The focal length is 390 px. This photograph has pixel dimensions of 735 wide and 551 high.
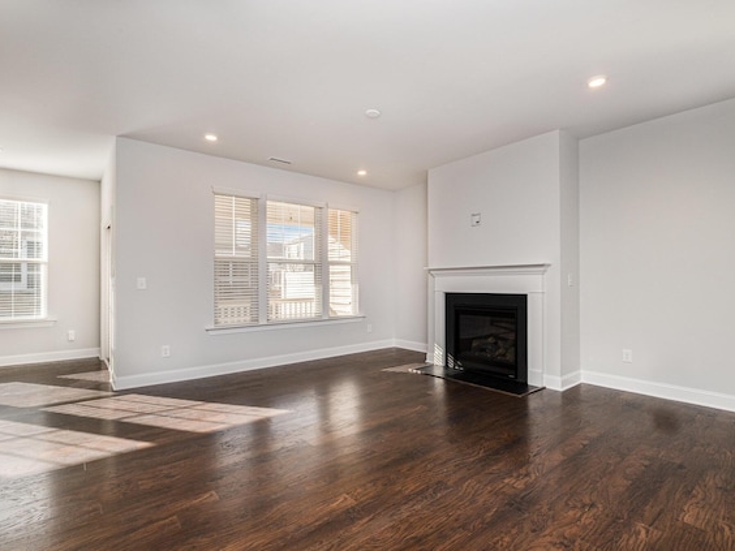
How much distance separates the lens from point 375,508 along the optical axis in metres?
1.90

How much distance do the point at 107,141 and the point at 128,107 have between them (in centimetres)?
112

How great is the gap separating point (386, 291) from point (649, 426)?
404cm

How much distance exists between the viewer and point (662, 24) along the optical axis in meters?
2.28

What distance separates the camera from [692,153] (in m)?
3.46

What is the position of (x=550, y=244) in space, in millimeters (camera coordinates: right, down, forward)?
(1892, -322, 3980)

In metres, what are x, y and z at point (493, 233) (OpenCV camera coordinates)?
(1.47, -0.48, 4.50)

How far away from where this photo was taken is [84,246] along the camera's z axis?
228 inches

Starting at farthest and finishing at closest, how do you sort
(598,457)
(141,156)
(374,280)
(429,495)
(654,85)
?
1. (374,280)
2. (141,156)
3. (654,85)
4. (598,457)
5. (429,495)

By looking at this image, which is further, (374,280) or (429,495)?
(374,280)

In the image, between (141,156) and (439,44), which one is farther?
(141,156)

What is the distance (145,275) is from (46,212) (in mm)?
2651

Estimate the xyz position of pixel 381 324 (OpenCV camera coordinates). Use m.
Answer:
(0.23, 0.81, 6.34)

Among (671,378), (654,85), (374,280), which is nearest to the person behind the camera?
(654,85)

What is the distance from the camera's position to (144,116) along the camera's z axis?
357 cm

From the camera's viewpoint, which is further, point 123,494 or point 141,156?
point 141,156

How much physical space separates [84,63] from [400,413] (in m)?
3.49

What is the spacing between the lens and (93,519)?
1841 millimetres

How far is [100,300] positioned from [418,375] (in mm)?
4878

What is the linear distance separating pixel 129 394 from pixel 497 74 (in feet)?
14.5

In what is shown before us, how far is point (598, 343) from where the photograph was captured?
13.3 ft

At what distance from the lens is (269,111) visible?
3.47 meters

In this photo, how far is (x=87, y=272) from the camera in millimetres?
5822
